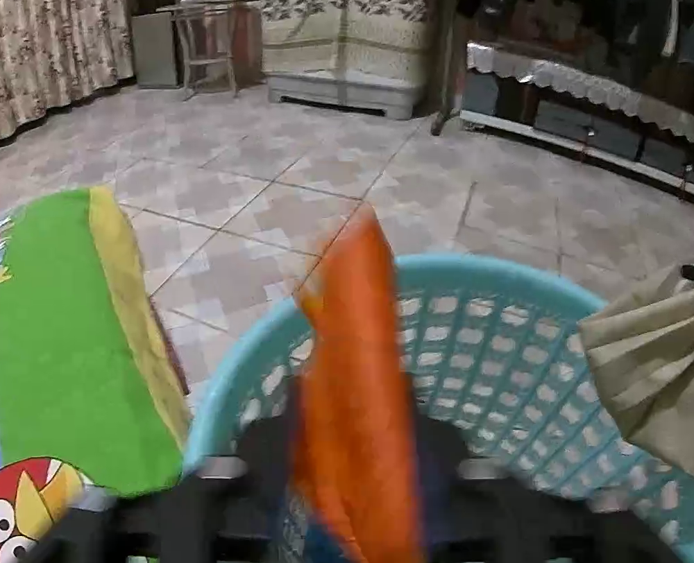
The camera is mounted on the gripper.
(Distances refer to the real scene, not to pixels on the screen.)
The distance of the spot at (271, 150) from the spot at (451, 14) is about 106 cm.
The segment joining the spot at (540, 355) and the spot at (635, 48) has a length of 164 cm.
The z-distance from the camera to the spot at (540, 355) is 26 cm.
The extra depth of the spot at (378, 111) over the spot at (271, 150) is 38 cm.
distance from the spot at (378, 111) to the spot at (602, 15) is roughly 114 cm
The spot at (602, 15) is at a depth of 126 cm.
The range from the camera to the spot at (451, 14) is 165 cm.
